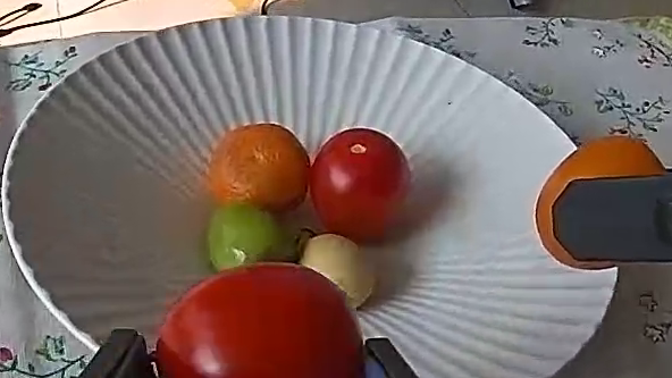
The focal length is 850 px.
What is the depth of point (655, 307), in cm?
29.7
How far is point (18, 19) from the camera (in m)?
1.080
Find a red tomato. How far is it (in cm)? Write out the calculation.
Location: (360, 174)
Endpoints: (312, 165), (403, 201)
Size in pixels = sqrt((403 - 312)^2 + (201 - 165)^2) = 98 px
Physical size: about 3.5 cm
Depth = focal length * physical size / size in pixels = 850 * 3.5 / 98 = 30.4 cm
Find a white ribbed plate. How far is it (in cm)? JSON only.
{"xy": [107, 204], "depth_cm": 29.0}
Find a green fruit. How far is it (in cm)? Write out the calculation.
Location: (240, 235)
Endpoints: (207, 240), (286, 228)
Size in pixels = sqrt((286 - 207)^2 + (240 - 228)^2) = 80 px
Physical size: about 2.7 cm
Depth = focal length * physical size / size in pixels = 850 * 2.7 / 80 = 28.7 cm
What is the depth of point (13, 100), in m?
0.369
